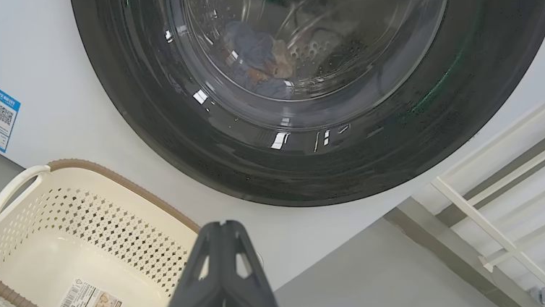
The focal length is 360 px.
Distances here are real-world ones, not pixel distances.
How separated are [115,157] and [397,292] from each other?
956mm

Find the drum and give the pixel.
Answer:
[309, 48]

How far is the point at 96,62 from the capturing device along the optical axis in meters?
0.380

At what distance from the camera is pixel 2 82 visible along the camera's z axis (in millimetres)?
431

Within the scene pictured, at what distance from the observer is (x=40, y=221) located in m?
0.456

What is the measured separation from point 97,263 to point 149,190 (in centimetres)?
13.7

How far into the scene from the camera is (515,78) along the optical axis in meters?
0.373

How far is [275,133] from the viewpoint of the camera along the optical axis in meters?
0.448

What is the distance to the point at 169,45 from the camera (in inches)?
15.78

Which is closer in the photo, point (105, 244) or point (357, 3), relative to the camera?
point (357, 3)

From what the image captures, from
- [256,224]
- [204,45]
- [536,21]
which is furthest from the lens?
[256,224]

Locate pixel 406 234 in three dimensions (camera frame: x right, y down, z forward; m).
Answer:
(0.548, 0.339, 1.506)

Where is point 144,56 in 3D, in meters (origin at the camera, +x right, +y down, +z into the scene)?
(-0.142, -0.107, 0.382)

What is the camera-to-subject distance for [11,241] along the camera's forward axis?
15.87 inches

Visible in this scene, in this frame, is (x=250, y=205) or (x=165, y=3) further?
(x=250, y=205)

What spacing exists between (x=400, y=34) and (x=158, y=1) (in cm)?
26.7

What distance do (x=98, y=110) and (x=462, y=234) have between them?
1742 mm

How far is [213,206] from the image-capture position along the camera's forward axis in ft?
1.739
